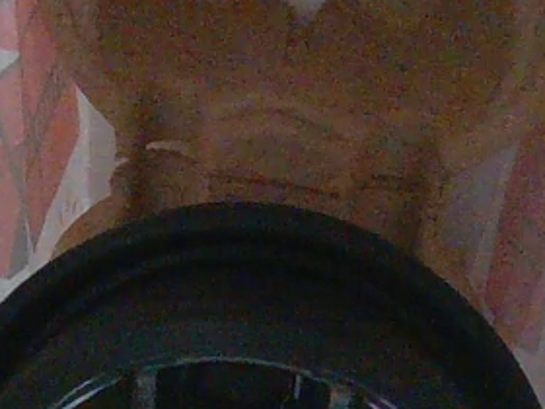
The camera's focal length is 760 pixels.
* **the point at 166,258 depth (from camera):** 4 inches
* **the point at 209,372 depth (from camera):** 3 inches
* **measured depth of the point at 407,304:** 4 inches
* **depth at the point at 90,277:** 4 inches
